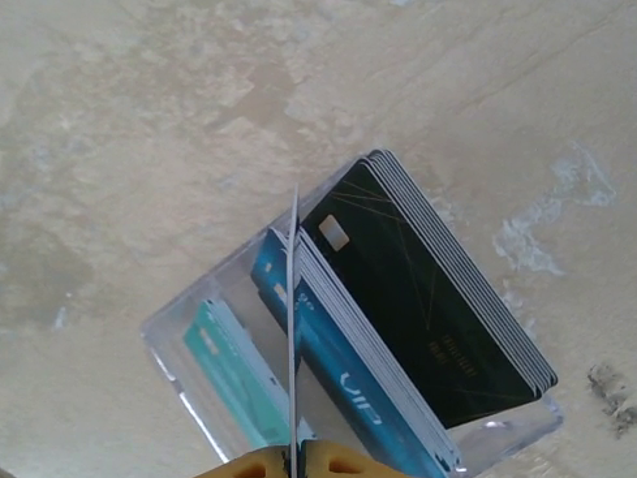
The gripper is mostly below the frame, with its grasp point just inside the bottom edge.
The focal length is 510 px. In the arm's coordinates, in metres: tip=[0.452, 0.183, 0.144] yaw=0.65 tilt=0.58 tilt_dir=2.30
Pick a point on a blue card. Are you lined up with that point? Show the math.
Blue card: pixel (338, 365)
Going straight down, the gripper lands at: (317, 394)
Offset right in the picture ≈ 0.008 m
Offset up in the picture ≈ 0.015 m
Picture right, in the arm's axes = (cos(yaw), sin(yaw)) = (cos(0.65), sin(0.65)) = (0.796, 0.605)
Picture up, in the arm's axes = (-sin(yaw), cos(yaw)) = (-0.605, 0.796)
Move = offset right × picture right + offset up × picture up = 0.008 × (0.796, 0.605) + 0.015 × (-0.605, 0.796) = (-0.003, 0.017) m
Goal = tip + move = (0.452, 0.183) + (-0.003, 0.017) = (0.449, 0.200) m
Length of the move = √((-0.003)² + 0.017²) = 0.017 m
Lined up (within 0.02 m)? 0.017 < 0.02, so yes
